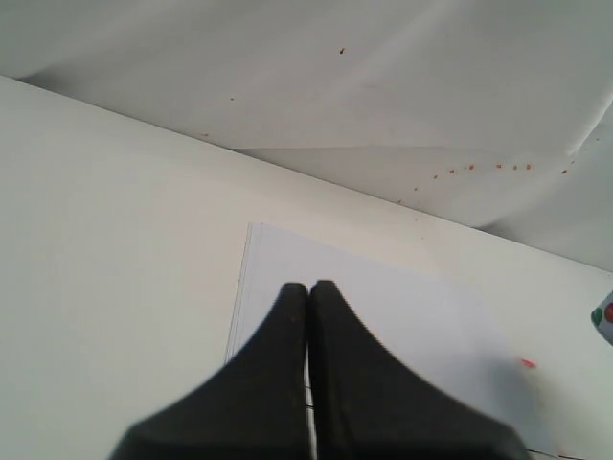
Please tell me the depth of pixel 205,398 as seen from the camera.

2.6 in.

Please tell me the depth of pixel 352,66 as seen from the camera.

23.7 in.

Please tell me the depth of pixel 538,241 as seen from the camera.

32.2 in.

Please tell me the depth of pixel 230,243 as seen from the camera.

19.7 in.

